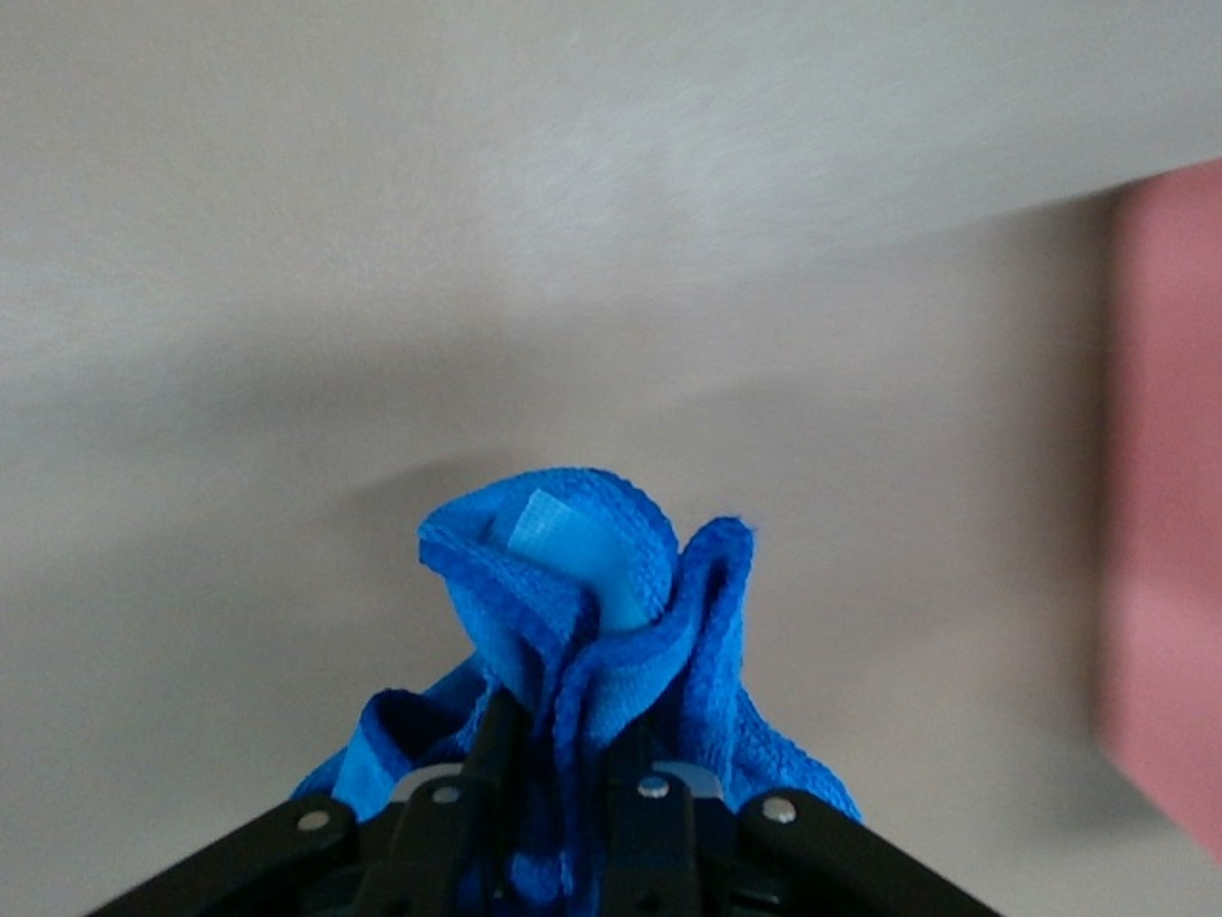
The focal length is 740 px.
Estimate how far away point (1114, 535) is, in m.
0.248
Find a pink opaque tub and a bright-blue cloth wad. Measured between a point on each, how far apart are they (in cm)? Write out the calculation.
Pink opaque tub: at (1165, 497), depth ≈ 22.9 cm
Bright-blue cloth wad: at (573, 593), depth ≈ 12.9 cm
Offset in the image plane ≈ 18.0 cm
Depth offset = 22.9 − 12.9 = 10.0 cm
Total distance = √(offset in the image plane² + depth offset²) = √(18.0² + 10.0²) = 20.6 cm
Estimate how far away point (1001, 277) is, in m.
0.219
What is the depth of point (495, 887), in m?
0.115
